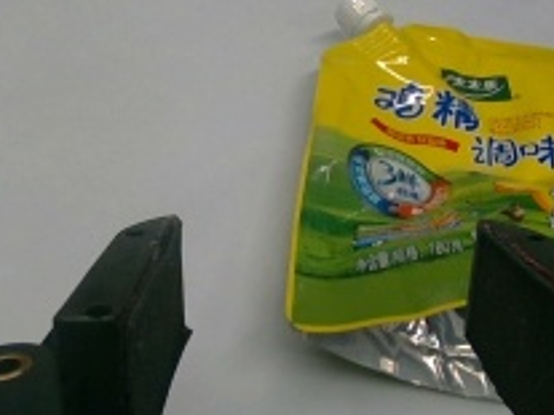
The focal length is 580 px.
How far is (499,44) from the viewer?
0.304 m

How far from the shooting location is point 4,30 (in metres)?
0.283

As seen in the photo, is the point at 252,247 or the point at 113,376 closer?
the point at 113,376

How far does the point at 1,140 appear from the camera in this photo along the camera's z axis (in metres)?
0.233

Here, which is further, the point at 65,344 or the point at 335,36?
the point at 335,36

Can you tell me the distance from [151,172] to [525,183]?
145mm

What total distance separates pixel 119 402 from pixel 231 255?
0.440 feet

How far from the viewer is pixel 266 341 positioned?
0.183m

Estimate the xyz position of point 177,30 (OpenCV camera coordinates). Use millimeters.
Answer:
(-50, -89, 297)

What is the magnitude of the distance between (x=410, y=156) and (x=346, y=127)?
0.093 ft

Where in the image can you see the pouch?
(480, 178)

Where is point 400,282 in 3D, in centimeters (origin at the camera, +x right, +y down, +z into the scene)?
(3.6, 2.2, 16.8)

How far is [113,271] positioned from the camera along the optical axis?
0.081 metres

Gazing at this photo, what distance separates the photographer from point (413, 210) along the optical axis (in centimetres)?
21.1

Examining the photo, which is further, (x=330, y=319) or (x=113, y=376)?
(x=330, y=319)

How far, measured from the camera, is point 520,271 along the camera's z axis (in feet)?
0.278

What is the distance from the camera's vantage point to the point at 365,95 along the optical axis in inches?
10.01

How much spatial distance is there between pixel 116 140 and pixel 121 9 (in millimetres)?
103
